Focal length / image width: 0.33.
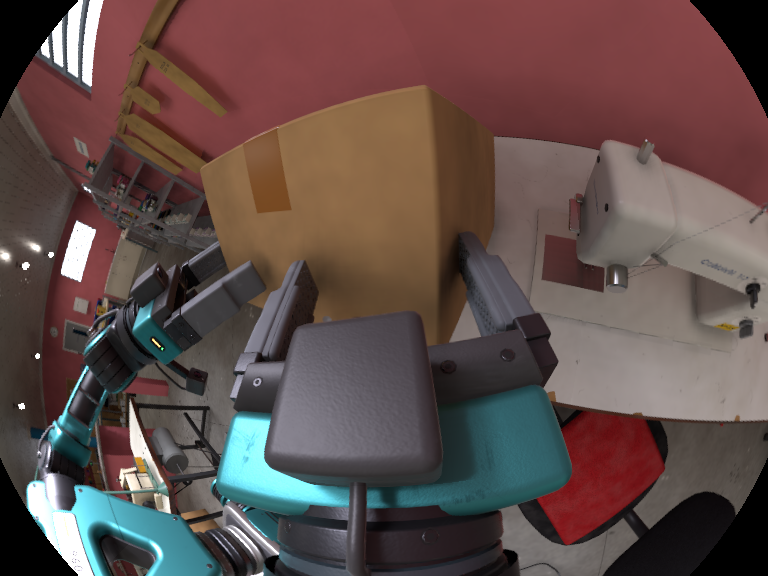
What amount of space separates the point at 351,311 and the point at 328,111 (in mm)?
126

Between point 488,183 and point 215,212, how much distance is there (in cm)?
30.6

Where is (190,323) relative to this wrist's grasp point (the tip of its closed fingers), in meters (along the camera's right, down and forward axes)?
(-0.155, 0.044, 0.003)

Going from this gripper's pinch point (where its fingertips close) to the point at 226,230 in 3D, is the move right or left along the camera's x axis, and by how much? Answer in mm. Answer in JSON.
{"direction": "left", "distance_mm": 153}

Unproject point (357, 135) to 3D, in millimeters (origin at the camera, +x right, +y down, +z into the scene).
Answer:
(-13, -74, 107)

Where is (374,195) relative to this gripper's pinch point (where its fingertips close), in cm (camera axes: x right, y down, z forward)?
(-0.4, -3.1, -3.7)

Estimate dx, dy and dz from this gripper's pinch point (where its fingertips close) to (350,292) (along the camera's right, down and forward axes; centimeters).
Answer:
(-2.1, 1.8, 0.6)

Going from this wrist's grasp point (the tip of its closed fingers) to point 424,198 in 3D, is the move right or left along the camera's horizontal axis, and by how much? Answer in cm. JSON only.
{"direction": "right", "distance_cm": 1.9}

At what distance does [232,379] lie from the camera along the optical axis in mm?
1652

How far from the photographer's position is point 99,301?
2854 mm

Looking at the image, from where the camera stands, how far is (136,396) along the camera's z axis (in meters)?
2.930

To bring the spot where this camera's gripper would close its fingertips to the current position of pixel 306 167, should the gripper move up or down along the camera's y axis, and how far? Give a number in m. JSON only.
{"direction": "up", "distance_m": 0.055}

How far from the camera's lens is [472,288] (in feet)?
0.431

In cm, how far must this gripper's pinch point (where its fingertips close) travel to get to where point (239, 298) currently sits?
12.4

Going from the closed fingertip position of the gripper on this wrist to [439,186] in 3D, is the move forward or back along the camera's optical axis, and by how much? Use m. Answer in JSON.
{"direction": "back", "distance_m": 0.052}

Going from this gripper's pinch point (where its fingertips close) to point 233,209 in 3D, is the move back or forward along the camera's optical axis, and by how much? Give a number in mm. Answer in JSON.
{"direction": "forward", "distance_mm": 29}

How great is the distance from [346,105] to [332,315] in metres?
0.140

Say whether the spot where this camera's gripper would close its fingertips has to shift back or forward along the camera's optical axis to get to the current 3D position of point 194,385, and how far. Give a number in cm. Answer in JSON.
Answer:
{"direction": "forward", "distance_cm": 5.7}

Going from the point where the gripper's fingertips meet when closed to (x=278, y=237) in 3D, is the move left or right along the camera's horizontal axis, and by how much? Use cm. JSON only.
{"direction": "left", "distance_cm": 7.7}

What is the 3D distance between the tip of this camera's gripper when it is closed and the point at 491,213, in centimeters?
24.8
